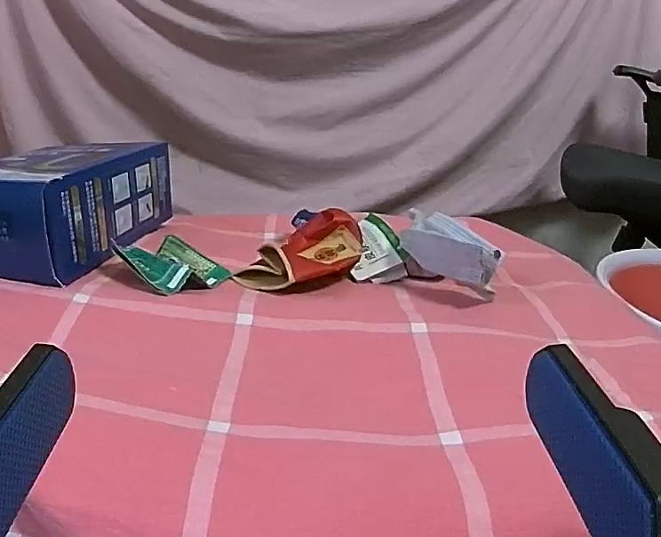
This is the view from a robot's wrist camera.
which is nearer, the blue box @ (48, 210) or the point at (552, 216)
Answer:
The blue box @ (48, 210), I think.
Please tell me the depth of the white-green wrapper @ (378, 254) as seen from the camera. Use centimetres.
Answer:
The camera is 42.5 cm from the white-green wrapper @ (378, 254).
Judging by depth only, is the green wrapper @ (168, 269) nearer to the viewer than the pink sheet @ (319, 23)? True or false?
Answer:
True
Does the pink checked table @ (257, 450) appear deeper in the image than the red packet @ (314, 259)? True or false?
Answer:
False
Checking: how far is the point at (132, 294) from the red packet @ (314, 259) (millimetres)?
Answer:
roughly 132 mm
